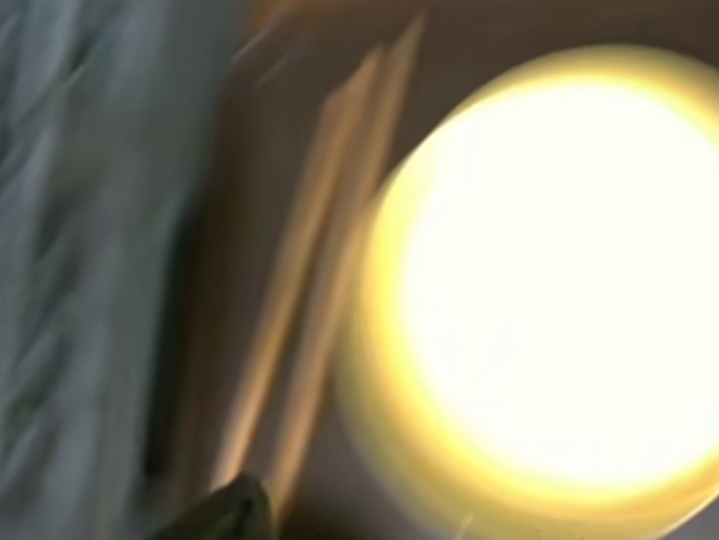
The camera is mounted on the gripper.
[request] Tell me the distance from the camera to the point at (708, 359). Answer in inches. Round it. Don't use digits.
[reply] Eleven inches.
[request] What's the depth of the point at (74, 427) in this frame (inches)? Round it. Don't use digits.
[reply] Fourteen inches.
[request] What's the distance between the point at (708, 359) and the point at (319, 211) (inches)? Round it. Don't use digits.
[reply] Eight inches.
